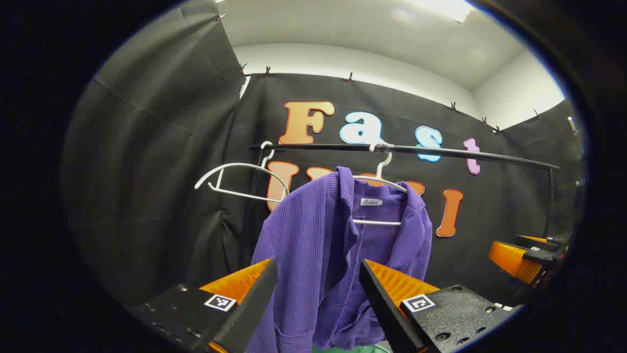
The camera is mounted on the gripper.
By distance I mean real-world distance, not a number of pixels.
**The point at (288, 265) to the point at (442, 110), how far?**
Just about 1.279m.

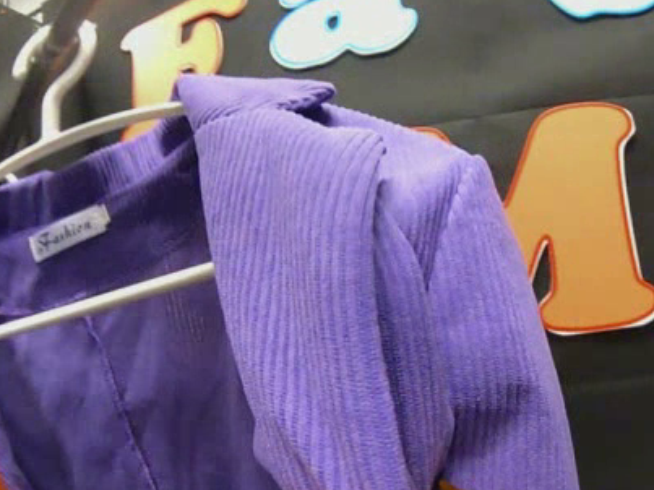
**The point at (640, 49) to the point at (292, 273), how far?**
Just about 0.751m.

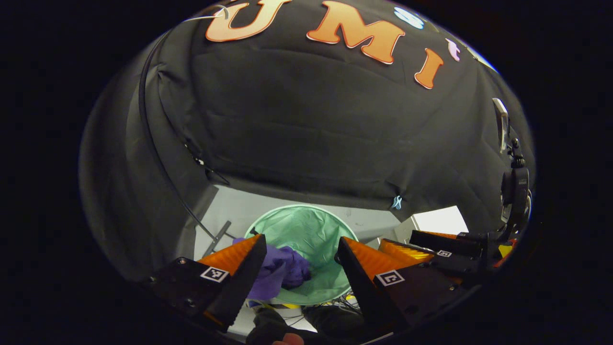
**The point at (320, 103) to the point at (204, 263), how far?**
Just about 0.633m.

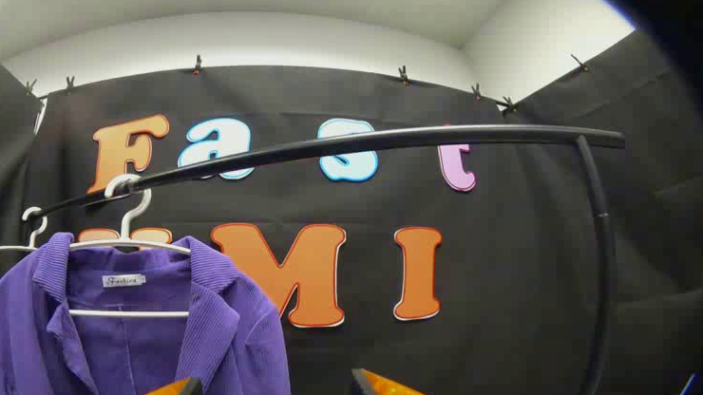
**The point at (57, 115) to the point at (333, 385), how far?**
Just about 1.608m.

